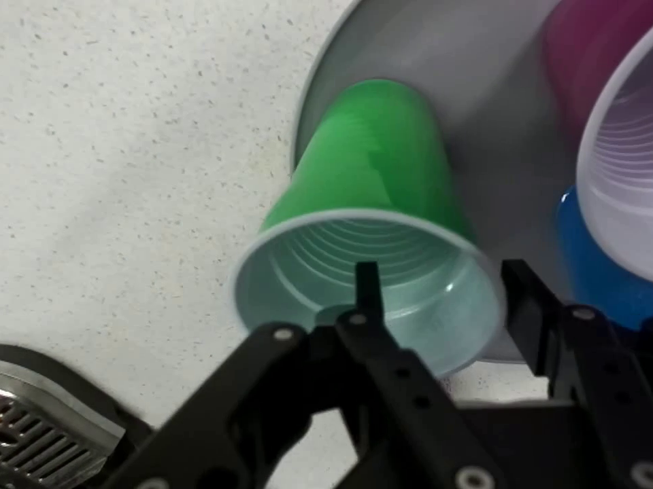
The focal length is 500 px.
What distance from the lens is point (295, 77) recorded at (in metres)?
0.245

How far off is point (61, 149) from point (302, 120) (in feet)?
0.476

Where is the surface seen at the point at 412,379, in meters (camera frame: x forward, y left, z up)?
(0.092, -0.016, -0.025)

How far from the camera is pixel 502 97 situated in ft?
0.769

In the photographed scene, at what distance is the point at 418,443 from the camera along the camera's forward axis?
0.251ft

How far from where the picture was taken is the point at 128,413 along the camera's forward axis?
0.444 m

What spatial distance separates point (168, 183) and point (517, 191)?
0.197 meters

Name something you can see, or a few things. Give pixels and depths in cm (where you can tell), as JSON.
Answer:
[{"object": "round grey plate", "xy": [496, 128], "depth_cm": 24.4}, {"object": "tapered green plastic cup", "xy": [371, 179]}]

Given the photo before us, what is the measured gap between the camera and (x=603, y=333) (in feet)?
0.354

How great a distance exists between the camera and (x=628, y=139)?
0.233 m

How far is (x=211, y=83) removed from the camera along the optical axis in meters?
0.253

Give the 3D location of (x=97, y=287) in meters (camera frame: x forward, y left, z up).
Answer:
(0.354, 0.158, -0.030)

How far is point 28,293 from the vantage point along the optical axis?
14.37 inches

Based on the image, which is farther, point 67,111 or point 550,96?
point 67,111

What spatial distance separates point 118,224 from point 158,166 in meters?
0.055

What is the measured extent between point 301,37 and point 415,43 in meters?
0.054

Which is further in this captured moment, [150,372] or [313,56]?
[150,372]

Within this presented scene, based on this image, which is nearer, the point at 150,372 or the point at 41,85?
the point at 41,85
